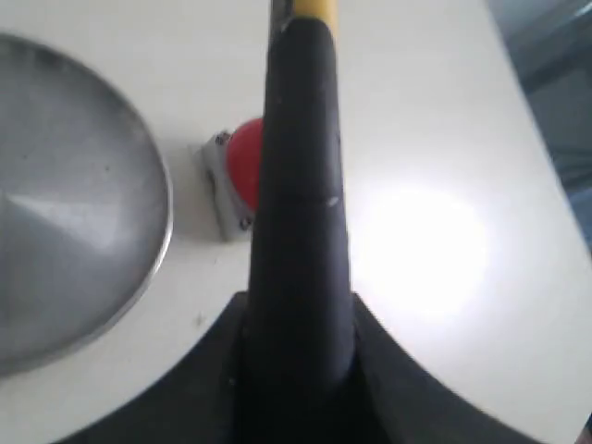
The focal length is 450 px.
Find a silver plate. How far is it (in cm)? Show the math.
Location: (87, 219)
Opposite edges: (86, 68), (86, 341)
Apparent span = 341 - 68 = 273 px
Real span ≈ 18.5 cm
Distance from the camera = focal length · real span / apparent span = 450 · 18.5 / 273 = 30.5 cm
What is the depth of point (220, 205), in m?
0.366
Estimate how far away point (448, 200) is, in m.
0.567
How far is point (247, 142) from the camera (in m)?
0.340
